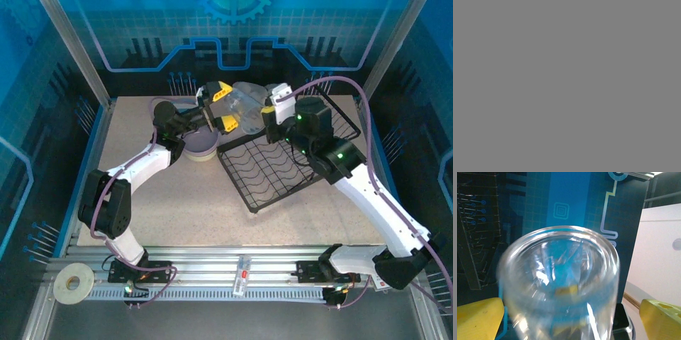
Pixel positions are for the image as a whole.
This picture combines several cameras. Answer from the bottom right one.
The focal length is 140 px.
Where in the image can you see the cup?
(562, 284)

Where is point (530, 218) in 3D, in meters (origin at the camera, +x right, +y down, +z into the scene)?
(-0.185, -0.179, 0.645)

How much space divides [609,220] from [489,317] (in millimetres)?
738

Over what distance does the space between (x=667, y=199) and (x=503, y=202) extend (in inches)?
78.98

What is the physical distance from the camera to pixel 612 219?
73.2cm

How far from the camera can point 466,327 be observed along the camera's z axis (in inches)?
2.48

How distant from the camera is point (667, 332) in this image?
6.8 cm

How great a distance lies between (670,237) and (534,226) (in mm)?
1469

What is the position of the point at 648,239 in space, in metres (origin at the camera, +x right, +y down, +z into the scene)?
(0.996, -0.197, 1.690)

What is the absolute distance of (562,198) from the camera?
0.656 meters

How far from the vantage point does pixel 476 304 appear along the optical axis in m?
0.080

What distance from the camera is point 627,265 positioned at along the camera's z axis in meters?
0.818

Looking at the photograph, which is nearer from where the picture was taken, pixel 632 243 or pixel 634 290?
pixel 632 243

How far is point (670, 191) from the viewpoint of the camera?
5.672 feet

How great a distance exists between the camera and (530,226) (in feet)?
2.145

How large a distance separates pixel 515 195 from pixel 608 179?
0.457m

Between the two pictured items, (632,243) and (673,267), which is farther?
(673,267)
